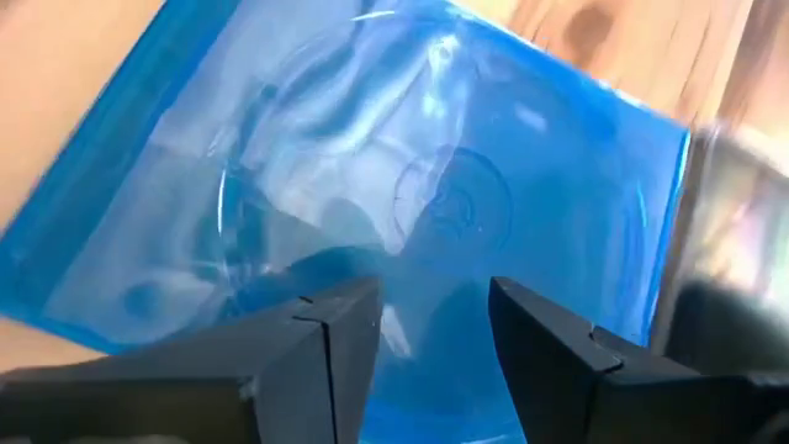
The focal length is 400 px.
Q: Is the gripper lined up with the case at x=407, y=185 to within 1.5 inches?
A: Yes.
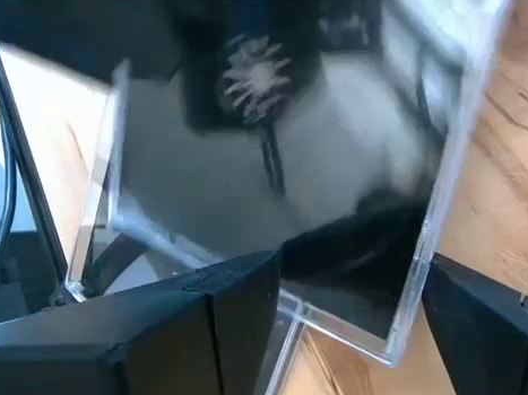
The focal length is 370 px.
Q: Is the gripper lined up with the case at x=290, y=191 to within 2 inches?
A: Yes.
